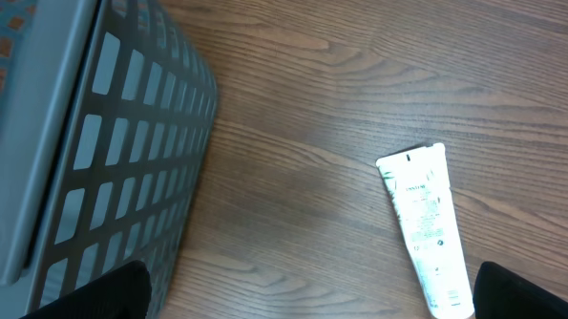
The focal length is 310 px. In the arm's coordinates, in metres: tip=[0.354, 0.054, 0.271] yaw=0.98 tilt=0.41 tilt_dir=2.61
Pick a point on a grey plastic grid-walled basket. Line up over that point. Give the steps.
Grey plastic grid-walled basket: pixel (128, 145)
Where the gripper would land: (312, 187)
Error right in the image ≈ -0.105 m
Error up in the image ≈ 0.043 m
Image right, in the arm's axes = (cos(yaw), sin(yaw)) = (cos(0.98), sin(0.98)) = (0.557, 0.830)
Image up, in the arm's axes = (-sin(yaw), cos(yaw)) = (-0.830, 0.557)
Move = error right × image right + error up × image up = -0.105 × (0.557, 0.830) + 0.043 × (-0.830, 0.557) = (-0.094, -0.063) m
New position = tip + move = (0.354, 0.054) + (-0.094, -0.063) = (0.260, -0.009) m
Distance to move = √((-0.094)² + (-0.063)²) = 0.113 m
Lined up already (within 0.02 m)? 0.113 ≥ 0.02, so no
